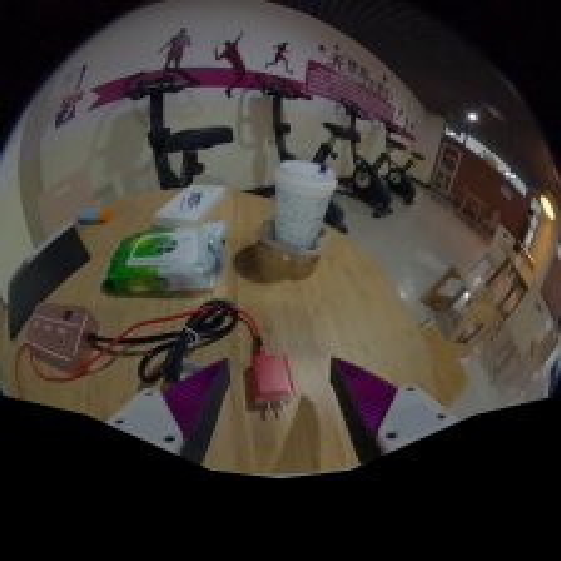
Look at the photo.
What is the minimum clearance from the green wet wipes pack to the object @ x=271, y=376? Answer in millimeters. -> 117
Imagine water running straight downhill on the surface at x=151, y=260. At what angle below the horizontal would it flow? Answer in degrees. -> 6
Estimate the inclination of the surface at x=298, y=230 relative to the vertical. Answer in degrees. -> 3
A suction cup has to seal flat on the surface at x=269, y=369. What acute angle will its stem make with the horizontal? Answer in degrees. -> 86
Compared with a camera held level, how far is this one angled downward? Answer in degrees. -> 44
